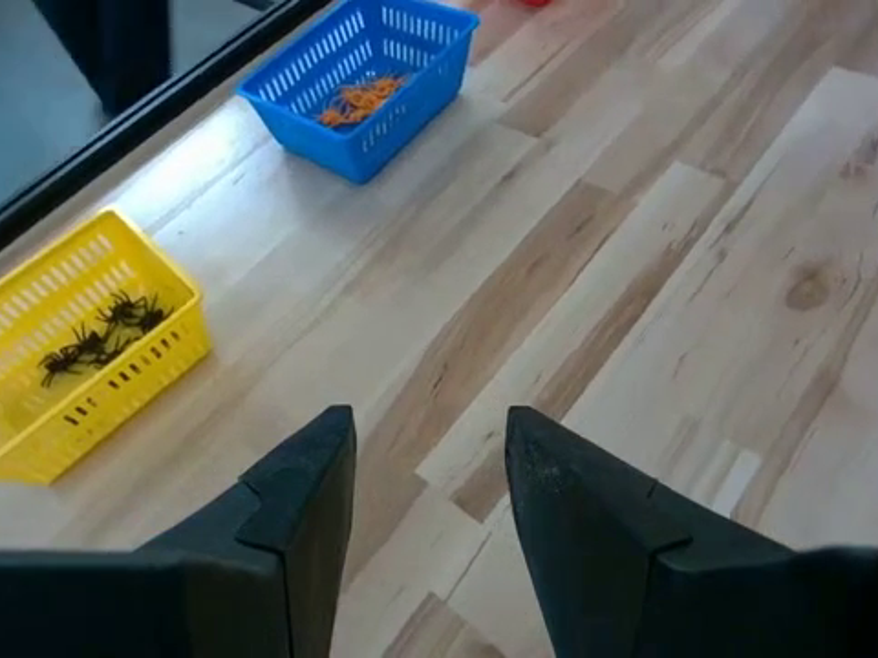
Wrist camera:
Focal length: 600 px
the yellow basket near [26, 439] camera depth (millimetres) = 301
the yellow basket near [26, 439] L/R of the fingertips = left
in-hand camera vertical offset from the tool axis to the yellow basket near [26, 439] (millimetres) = 98 down
